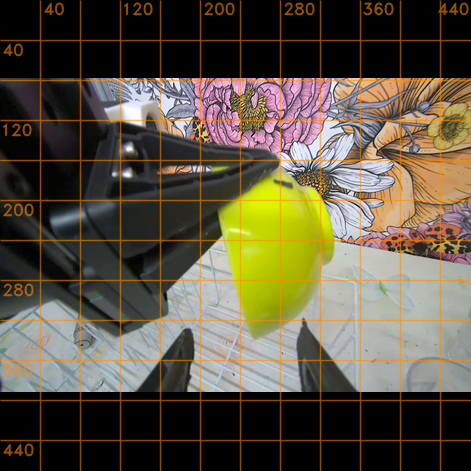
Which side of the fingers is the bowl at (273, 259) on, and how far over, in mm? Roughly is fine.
Right: 13mm
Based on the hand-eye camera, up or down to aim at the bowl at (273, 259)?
Up
